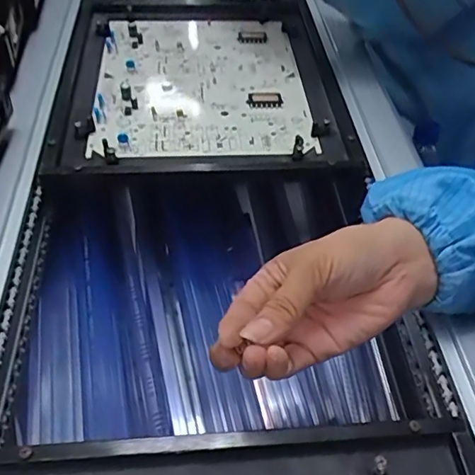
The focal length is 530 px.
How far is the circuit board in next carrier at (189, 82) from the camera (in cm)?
54.4
